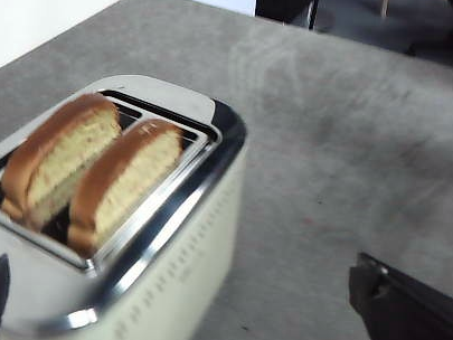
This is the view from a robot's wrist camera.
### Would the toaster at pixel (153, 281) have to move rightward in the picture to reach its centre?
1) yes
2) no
1)

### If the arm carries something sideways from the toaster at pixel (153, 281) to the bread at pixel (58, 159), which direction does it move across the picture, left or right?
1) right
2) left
2)

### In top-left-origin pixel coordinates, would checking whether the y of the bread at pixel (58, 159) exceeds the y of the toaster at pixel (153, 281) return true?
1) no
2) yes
1)

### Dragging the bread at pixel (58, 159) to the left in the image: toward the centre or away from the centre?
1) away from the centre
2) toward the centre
1)

